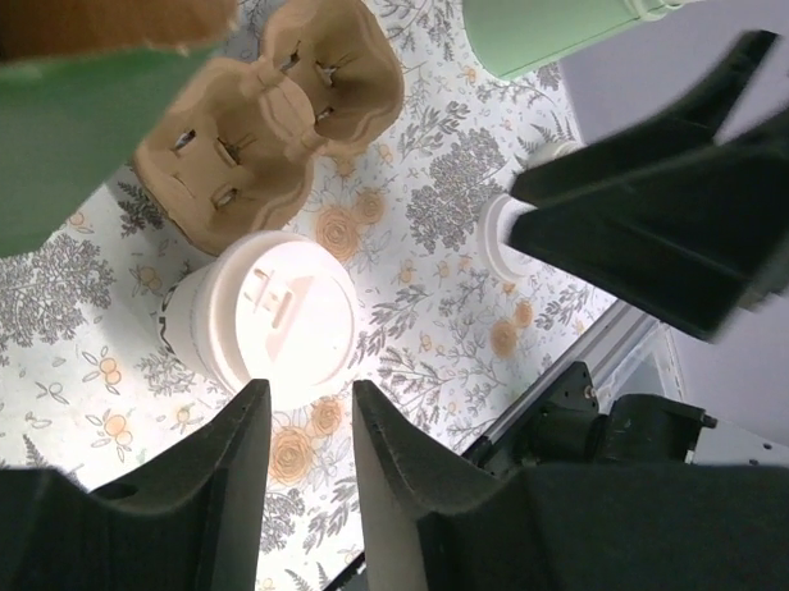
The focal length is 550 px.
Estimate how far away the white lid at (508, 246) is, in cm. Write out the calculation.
True size ~ 8.6 cm
Endpoints: (503, 194), (512, 282)
Size in pixels = sqrt((512 - 503)**2 + (282 - 194)**2) = 88 px
Distance = focal length * true size / size in pixels = 550 * 8.6 / 88 = 53.8 cm
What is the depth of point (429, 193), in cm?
49.2
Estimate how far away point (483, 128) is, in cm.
53.6
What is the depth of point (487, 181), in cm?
53.8
